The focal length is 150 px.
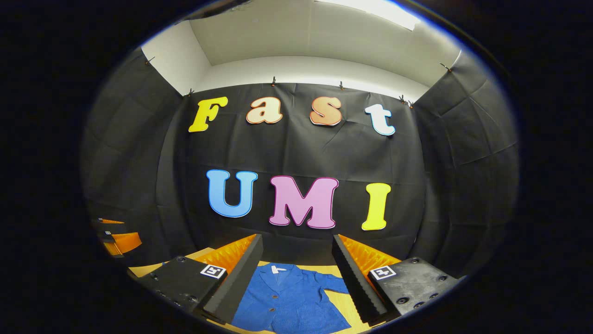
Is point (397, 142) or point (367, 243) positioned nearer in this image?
point (367, 243)

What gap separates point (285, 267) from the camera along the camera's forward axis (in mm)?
671

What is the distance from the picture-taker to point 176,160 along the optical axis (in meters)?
0.785

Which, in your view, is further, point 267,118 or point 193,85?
point 193,85

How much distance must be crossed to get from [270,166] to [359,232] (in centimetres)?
66.3

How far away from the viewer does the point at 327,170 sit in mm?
795

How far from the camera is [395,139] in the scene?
0.855 m

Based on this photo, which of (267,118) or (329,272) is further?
(267,118)

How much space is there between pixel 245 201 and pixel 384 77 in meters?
1.897

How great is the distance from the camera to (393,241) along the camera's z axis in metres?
0.703

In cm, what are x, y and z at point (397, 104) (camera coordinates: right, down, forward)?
(89.9, -67.9, 97.9)

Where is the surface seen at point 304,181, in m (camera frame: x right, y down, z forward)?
(0.033, 0.063, 0.785)

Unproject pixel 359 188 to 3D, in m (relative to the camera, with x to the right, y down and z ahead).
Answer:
(0.344, 0.113, 0.769)

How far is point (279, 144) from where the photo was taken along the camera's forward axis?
843 mm

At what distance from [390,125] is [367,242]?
0.918m

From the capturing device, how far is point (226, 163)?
80.6cm

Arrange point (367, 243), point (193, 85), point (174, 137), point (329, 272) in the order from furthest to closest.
point (193, 85) > point (174, 137) > point (367, 243) > point (329, 272)

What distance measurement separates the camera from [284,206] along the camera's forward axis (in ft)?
2.496

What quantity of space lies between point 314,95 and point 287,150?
0.547m

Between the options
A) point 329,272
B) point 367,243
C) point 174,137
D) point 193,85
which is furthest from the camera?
point 193,85

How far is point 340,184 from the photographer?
77.4 cm

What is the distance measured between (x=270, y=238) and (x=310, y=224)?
0.802 ft

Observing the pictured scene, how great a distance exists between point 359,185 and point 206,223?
95.6cm
